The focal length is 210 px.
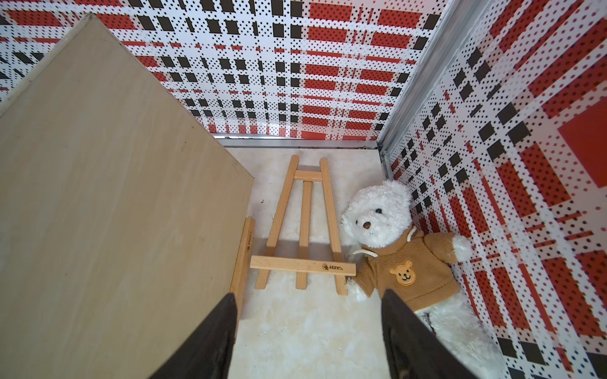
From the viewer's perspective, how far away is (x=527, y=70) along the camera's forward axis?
259mm

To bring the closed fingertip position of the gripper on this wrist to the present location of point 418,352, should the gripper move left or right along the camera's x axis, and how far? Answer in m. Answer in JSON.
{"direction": "right", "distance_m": 0.036}

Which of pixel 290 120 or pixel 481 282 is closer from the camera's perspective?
pixel 481 282

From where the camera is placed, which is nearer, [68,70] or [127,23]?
[68,70]

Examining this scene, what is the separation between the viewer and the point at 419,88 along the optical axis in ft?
1.42

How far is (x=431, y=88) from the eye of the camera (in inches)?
17.10

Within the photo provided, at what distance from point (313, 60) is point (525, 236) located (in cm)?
42.2

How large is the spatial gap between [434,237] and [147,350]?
0.42 metres

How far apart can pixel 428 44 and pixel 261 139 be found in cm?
41.3

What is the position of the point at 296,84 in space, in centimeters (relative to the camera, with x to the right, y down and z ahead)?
(-2.0, -21.1, 47.3)

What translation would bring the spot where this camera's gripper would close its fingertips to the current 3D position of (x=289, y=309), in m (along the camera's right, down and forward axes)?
(-0.030, 0.164, 0.301)

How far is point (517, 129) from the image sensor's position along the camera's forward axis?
273 mm

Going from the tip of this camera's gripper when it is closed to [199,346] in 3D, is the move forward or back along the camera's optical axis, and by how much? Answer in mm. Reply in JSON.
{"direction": "back", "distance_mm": 28}

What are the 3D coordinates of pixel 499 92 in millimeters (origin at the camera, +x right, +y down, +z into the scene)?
(270, -122, 295)

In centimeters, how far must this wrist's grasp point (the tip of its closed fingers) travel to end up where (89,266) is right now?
21.1

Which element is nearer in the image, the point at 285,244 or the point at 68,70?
the point at 68,70

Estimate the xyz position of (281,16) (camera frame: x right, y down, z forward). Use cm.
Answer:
(-4.0, -26.6, 35.6)

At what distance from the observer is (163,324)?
0.808 ft

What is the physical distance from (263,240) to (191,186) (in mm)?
199

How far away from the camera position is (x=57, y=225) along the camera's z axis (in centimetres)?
16.9

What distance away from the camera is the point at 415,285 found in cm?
35.0

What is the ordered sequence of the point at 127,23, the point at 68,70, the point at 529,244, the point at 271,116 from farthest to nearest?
the point at 271,116 → the point at 127,23 → the point at 529,244 → the point at 68,70

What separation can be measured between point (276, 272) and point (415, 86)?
453mm

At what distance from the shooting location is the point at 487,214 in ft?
1.03

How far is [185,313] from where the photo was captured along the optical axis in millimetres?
274

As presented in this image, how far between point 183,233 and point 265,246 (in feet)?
0.63

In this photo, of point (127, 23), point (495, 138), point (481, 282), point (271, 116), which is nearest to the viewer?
point (495, 138)
